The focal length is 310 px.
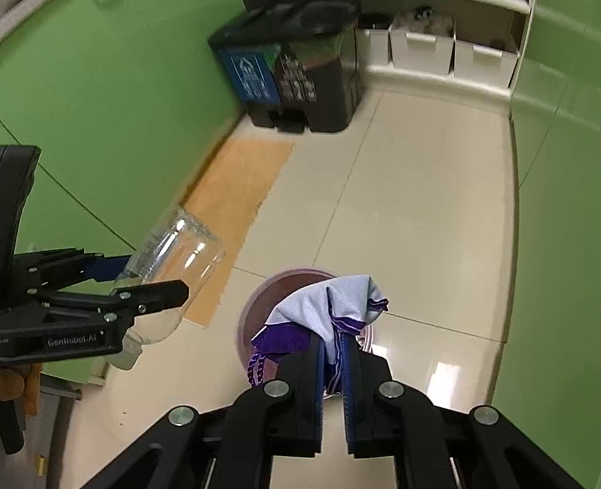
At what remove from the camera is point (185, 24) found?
0.658 metres

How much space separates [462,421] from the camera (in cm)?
5.9

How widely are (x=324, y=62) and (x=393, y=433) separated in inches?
32.12

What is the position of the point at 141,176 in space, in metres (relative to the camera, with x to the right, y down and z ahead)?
(-0.431, -0.183, 0.738)

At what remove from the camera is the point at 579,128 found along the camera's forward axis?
0.979ft

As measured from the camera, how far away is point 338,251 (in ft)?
2.382

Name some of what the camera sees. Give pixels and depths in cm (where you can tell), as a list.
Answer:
- purple round bin (279, 290)
- black two-part pedal trash can (300, 70): 72.8 cm

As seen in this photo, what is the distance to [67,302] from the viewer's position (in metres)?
0.133

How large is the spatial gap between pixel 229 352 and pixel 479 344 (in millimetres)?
560

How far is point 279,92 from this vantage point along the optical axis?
832 mm

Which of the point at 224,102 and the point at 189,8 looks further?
the point at 224,102

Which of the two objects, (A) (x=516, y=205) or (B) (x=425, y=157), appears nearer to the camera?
(A) (x=516, y=205)

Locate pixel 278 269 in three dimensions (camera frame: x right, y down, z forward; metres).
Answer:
(-0.054, 0.061, 0.740)

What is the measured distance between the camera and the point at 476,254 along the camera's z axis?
2.089 ft

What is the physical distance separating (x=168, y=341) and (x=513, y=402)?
2.554 ft

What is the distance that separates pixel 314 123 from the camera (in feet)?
2.986

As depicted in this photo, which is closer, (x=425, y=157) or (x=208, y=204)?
(x=425, y=157)

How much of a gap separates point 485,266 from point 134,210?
35.40 inches
